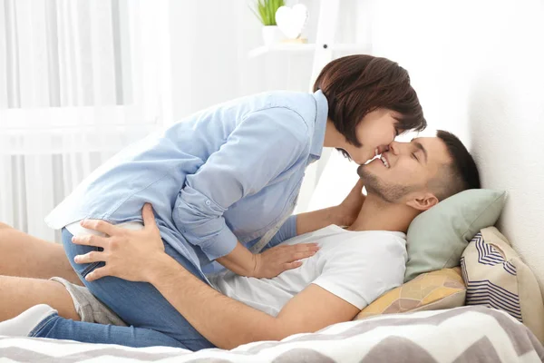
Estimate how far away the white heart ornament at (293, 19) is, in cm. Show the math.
Edge pixels: (295, 4), (295, 39)
Physical span ~ 15.3 cm
Apparent span = 39 - 4 = 35 px
Focal length ~ 610 px
Distance from the camera = focal length * physical span / apparent span = 610 * 15.3 / 35 = 266.7 cm
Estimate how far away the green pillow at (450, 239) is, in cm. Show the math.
Edge pixels: (407, 259), (506, 198)
Physical span ~ 25.2 cm
Apparent span = sqrt((506 - 407)**2 + (259 - 198)**2) = 116 px
Distance from the camera = focal length * physical span / apparent span = 610 * 25.2 / 116 = 132.5 cm
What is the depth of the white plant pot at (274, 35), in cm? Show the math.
Edge pixels: (262, 35), (283, 35)
Physical span ~ 10.1 cm
Apparent span = 283 - 262 = 21 px
Distance from the camera = focal length * physical span / apparent span = 610 * 10.1 / 21 = 293.4 cm
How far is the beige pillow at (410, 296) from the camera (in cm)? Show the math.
Edge pixels: (357, 315), (465, 299)
Physical span ~ 21.3 cm
Apparent span = sqrt((465 - 357)**2 + (315 - 299)**2) = 109 px
Distance from the camera = focal length * physical span / apparent span = 610 * 21.3 / 109 = 119.2 cm
